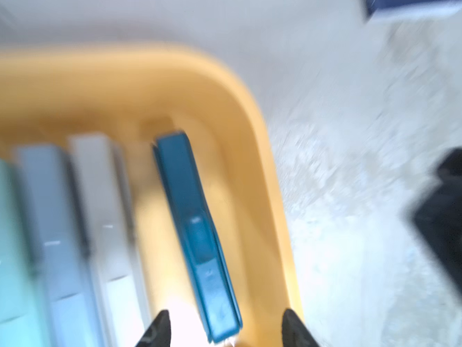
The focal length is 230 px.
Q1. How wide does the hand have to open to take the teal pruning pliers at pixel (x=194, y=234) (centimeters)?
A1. The teal pruning pliers at pixel (x=194, y=234): about 2.6 centimeters.

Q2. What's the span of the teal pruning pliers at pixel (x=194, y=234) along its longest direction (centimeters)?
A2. It comes to about 14.0 centimeters.

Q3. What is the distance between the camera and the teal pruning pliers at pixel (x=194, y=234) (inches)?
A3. It's 6.3 inches away.

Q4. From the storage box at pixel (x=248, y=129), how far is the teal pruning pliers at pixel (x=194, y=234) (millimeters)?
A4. About 74 millimeters.

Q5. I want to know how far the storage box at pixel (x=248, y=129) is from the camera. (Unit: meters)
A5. It's about 0.140 meters away.

